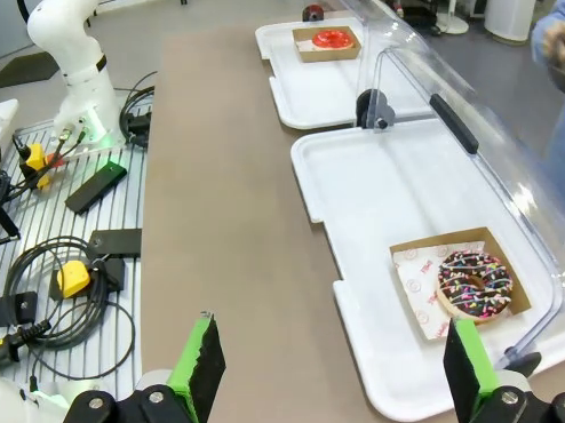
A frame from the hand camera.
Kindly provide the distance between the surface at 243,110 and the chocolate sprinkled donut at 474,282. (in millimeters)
523 mm
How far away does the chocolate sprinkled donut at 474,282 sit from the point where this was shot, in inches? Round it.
17 in
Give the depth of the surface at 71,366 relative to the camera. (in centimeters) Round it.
59 cm
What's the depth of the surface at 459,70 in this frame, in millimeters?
2537 mm
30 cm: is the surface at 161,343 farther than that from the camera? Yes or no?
yes
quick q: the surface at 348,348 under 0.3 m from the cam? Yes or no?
no
